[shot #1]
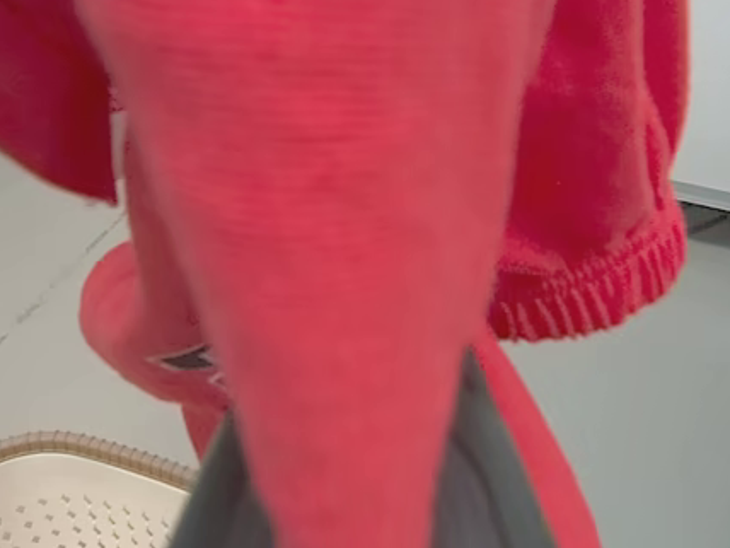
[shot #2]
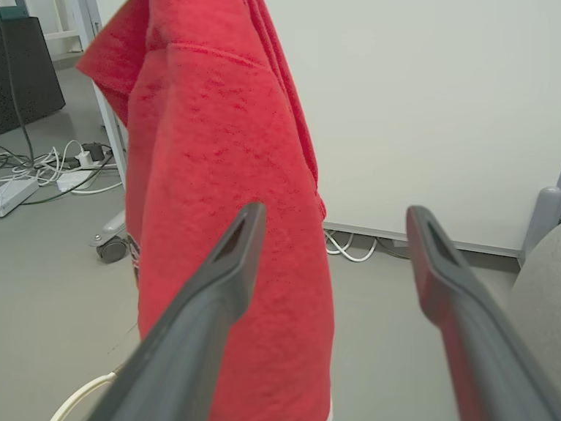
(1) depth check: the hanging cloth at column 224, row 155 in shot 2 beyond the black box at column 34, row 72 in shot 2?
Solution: No
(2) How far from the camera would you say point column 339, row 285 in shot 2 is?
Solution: I'd say 780mm.
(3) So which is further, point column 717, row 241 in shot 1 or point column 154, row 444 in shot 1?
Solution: That's point column 717, row 241 in shot 1.
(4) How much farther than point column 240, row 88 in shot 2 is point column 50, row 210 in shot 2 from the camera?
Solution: I'd say 1047mm.
